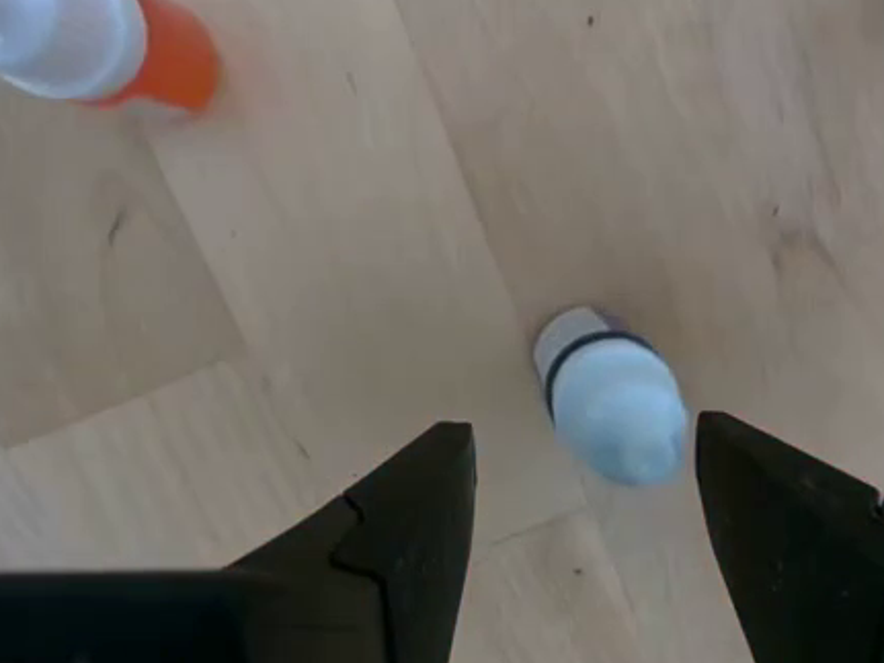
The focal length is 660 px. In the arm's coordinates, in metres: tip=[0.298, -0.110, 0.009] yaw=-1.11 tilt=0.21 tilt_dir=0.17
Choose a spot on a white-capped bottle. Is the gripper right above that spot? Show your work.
White-capped bottle: pixel (612, 397)
Where the gripper would land: (588, 437)
Error right in the picture ≈ -0.001 m
Error up in the picture ≈ 0.013 m
Picture right, in the arm's axes = (cos(yaw), sin(yaw)) = (cos(-1.11), sin(-1.11)) = (0.445, -0.896)
Picture up, in the arm's axes = (-sin(yaw), cos(yaw)) = (0.896, 0.445)
Move = error right × picture right + error up × picture up = -0.001 × (0.445, -0.896) + 0.013 × (0.896, 0.445) = (0.011, 0.007) m
Target = tip + move = (0.298, -0.110) + (0.011, 0.007) = (0.309, -0.103) m
Distance to move = √(0.011² + 0.007²) = 0.013 m
Lined up (within 0.02 m)? 0.013 < 0.02, so yes
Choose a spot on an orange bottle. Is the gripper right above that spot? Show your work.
Orange bottle: pixel (70, 33)
Where the gripper would land: (588, 437)
Error right in the picture ≈ -0.061 m
Error up in the picture ≈ 0.055 m
Picture right, in the arm's axes = (cos(yaw), sin(yaw)) = (cos(-1.11), sin(-1.11)) = (0.445, -0.896)
Picture up, in the arm's axes = (-sin(yaw), cos(yaw)) = (0.896, 0.445)
Move = error right × picture right + error up × picture up = -0.061 × (0.445, -0.896) + 0.055 × (0.896, 0.445) = (0.022, 0.079) m
Target = tip + move = (0.298, -0.110) + (0.022, 0.079) = (0.320, -0.031) m
Distance to move = √(0.022² + 0.079²) = 0.082 m
Lined up (within 0.02 m)? 0.082 ≥ 0.02, so no
